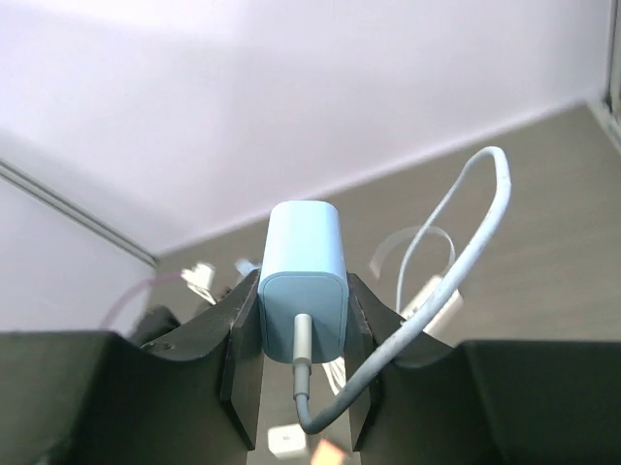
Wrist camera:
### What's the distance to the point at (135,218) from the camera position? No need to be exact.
103 cm.

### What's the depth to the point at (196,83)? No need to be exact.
70 cm.

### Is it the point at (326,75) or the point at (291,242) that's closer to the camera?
The point at (291,242).

